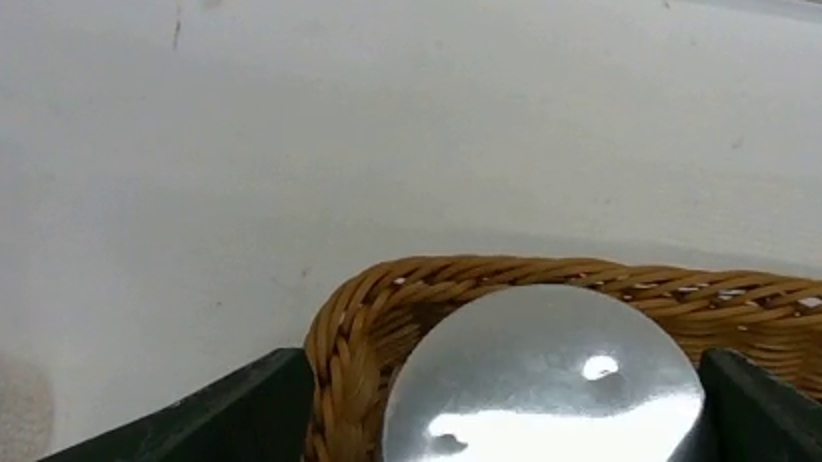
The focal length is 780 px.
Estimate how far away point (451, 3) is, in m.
0.37
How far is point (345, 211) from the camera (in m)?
0.32
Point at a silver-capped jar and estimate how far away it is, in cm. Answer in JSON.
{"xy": [551, 461], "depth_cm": 12.9}
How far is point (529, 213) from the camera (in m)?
0.33
